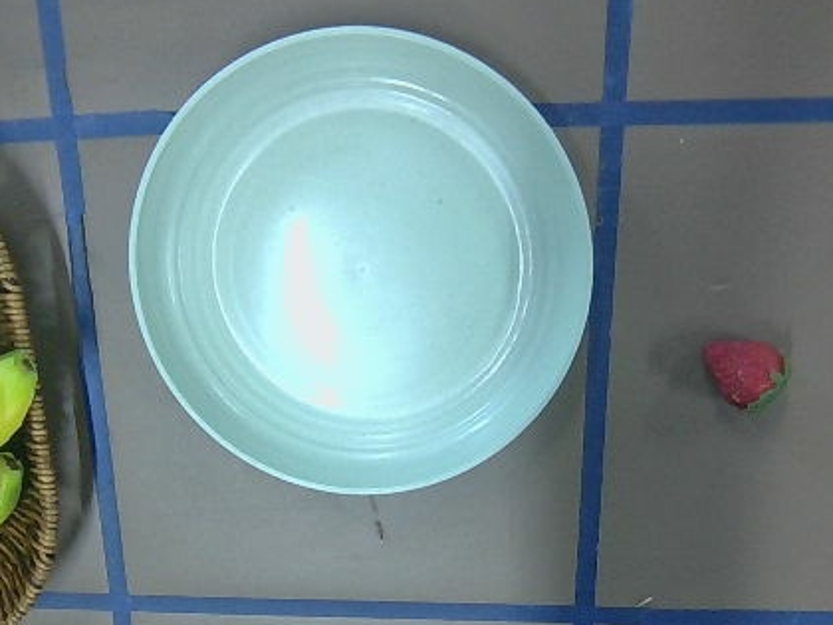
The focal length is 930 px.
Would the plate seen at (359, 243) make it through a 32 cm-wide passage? Yes
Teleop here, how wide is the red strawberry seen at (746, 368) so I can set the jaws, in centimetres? 3.1 cm
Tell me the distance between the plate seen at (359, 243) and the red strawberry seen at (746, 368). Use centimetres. 17.5 cm
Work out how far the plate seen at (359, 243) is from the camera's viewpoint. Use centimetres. 41.0 cm
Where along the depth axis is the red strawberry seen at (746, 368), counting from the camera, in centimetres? 39.3 cm
